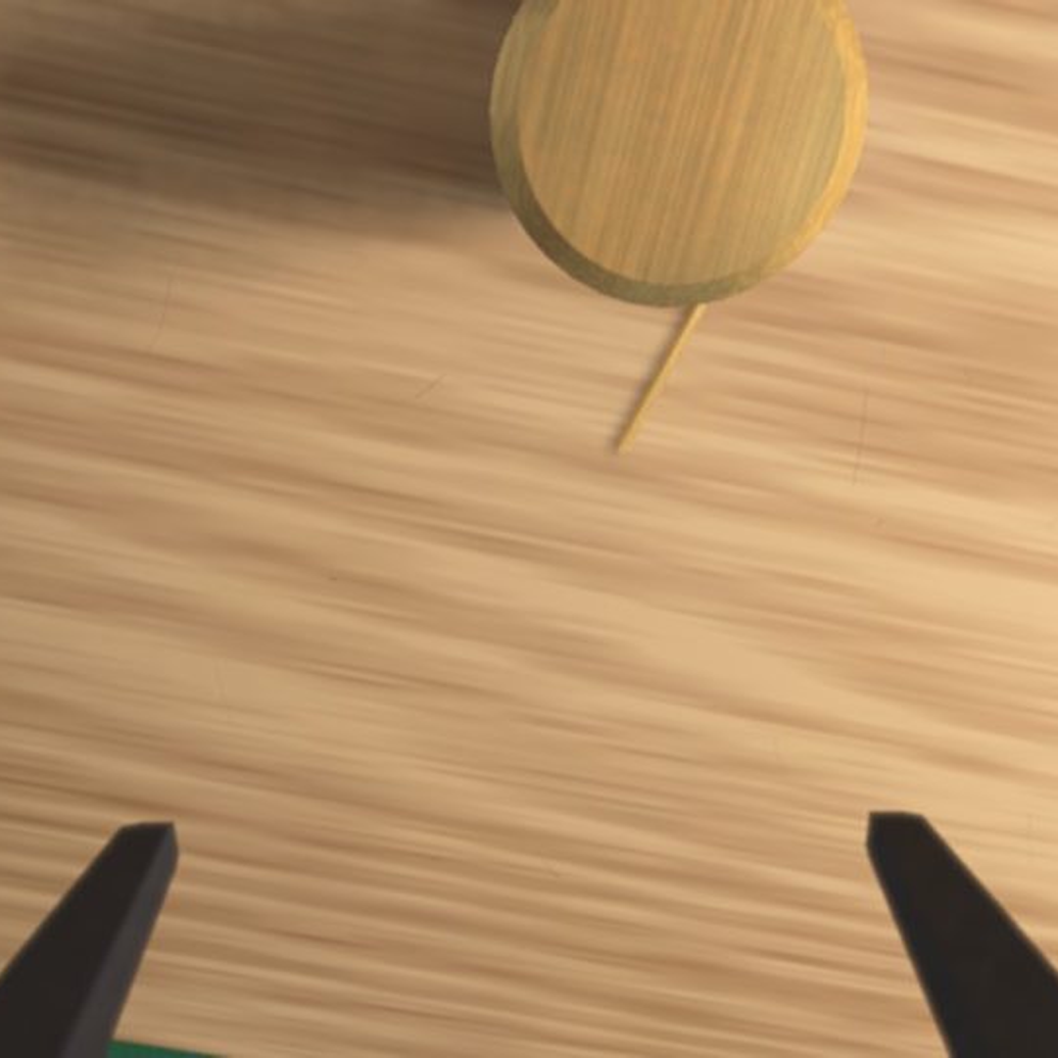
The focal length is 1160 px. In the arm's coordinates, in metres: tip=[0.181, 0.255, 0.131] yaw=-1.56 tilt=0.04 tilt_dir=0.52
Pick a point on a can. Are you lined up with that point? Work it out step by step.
Can: at (676, 138)
Spot straight below the gripper: (530, 336)
Error right in the image ~ 0.022 m
Error up in the image ~ 0.055 m
Image right, in the arm's axes = (cos(yaw), sin(yaw)) = (cos(-1.56), sin(-1.56)) = (0.011, -1.000)
Image up, in the arm's axes = (-sin(yaw), cos(yaw)) = (1.000, 0.011)
Move = error right * image right + error up * image up = 0.022 * (0.011, -1.000) + 0.055 * (1.000, 0.011) = (0.055, -0.021) m
New position = tip + move = (0.181, 0.255) + (0.055, -0.021) = (0.236, 0.234) m
Length of the move = sqrt(0.055**2 + (-0.021)**2) = 0.059 m
Lined up (within 0.02 m)? 0.059 >= 0.02, so no
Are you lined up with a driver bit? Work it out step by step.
Driver bit: at (661, 377)
Spot straight below the gripper: (530, 336)
Error right in the image ~ 0.035 m
Error up in the image ~ -0.011 m
Image right, in the arm's axes = (cos(yaw), sin(yaw)) = (cos(-1.56), sin(-1.56)) = (0.011, -1.000)
Image up, in the arm's axes = (-sin(yaw), cos(yaw)) = (1.000, 0.011)
Move = error right * image right + error up * image up = 0.035 * (0.011, -1.000) + (-0.011) * (1.000, 0.011) = (-0.011, -0.035) m
New position = tip + move = (0.181, 0.255) + (-0.011, -0.035) = (0.170, 0.220) m
Length of the move = sqrt((-0.011)**2 + (-0.035)**2) = 0.037 m
Lined up (within 0.02 m)? 0.037 >= 0.02, so no
